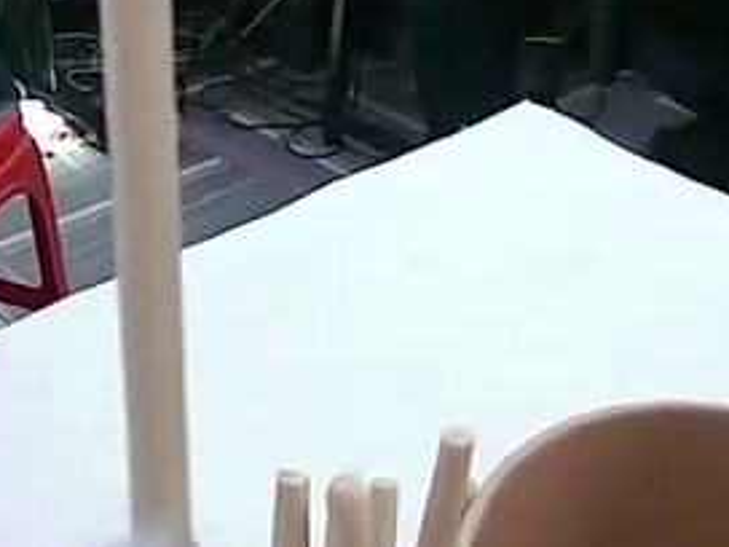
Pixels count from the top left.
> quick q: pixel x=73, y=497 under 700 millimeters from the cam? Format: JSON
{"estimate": true}
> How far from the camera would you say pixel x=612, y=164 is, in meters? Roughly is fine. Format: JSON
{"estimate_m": 0.67}
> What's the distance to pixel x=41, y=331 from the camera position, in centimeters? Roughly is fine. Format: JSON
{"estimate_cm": 50}
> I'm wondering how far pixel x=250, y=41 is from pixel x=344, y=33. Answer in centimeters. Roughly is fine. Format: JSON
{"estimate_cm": 36}
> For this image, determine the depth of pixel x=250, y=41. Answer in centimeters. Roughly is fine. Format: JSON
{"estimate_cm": 279}
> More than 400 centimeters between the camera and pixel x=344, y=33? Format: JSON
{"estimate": false}
